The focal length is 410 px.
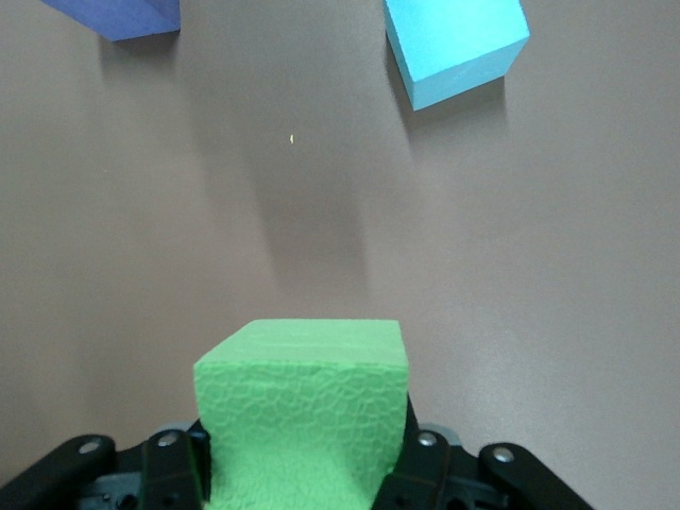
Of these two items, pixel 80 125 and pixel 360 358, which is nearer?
pixel 360 358

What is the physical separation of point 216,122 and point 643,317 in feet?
1.036

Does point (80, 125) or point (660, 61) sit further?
point (80, 125)

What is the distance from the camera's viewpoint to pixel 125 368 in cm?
32.8

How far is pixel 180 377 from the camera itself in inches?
12.61

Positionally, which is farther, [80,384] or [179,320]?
[80,384]

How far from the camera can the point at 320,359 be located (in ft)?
0.383

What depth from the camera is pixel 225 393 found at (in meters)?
0.120

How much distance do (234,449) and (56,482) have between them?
0.045 metres

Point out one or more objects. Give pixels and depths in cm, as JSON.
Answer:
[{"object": "blue block", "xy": [457, 48], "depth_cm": 20.9}, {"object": "green block", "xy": [302, 403], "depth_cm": 11.7}]

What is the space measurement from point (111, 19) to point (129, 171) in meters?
0.102

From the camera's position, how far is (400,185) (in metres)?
0.279

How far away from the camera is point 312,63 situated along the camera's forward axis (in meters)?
0.281

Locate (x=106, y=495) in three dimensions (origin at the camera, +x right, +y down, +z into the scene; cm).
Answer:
(-5.8, 5.8, 10.1)

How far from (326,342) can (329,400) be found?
0.023 meters

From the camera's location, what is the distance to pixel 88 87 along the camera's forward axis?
0.312 m

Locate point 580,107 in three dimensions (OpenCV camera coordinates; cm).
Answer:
(14.8, -9.5, 25.5)

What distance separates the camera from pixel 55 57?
314 mm
